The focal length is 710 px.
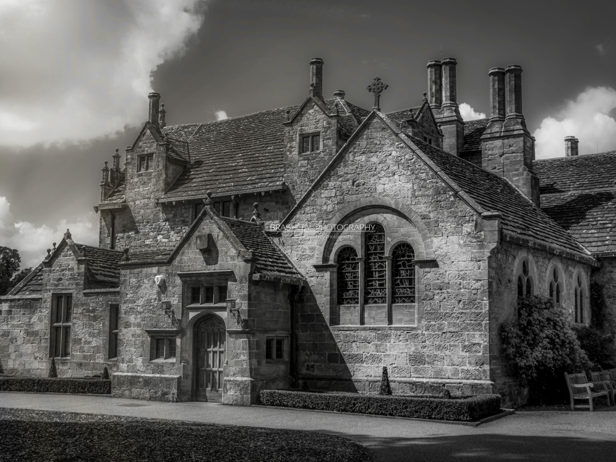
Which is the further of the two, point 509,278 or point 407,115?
point 407,115

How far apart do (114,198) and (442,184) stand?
1871cm

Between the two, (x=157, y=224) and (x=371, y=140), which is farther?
(x=157, y=224)

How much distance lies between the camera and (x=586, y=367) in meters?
22.7

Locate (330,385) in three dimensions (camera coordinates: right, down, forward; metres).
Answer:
(0.70, 4.79, 21.94)

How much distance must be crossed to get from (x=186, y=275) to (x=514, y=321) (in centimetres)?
1020

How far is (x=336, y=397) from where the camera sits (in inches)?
743

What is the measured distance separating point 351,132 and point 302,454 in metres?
18.2

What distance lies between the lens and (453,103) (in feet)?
109

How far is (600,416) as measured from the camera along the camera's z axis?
1830 centimetres

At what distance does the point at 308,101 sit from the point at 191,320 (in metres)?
10.7

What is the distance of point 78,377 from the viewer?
2754cm

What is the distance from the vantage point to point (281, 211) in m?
28.2

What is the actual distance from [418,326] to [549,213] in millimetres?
12015

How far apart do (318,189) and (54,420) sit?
11053mm

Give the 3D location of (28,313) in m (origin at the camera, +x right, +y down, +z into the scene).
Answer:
(-11.67, 3.44, 29.85)

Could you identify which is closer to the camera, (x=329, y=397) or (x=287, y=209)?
(x=329, y=397)

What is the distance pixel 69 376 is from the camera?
28.0 meters

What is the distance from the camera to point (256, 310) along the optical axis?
837 inches

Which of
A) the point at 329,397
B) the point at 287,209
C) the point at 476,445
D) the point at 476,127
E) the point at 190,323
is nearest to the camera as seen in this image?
the point at 476,445

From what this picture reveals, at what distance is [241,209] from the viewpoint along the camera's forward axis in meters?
29.1

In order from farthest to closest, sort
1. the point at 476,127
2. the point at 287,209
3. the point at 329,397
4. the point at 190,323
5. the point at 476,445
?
1. the point at 476,127
2. the point at 287,209
3. the point at 190,323
4. the point at 329,397
5. the point at 476,445

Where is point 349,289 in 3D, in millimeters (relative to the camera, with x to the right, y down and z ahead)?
(1335, 1858, 22602)
